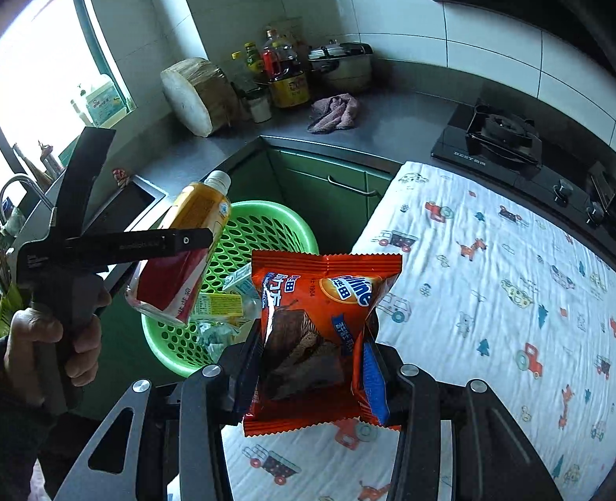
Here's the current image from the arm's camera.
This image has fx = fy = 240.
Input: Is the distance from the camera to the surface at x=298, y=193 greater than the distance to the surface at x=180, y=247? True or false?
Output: true
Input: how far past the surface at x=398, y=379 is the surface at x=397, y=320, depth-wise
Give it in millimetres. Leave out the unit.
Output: 162
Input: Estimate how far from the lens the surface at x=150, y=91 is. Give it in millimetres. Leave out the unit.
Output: 657
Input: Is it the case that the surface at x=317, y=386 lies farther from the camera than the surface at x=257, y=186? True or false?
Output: false
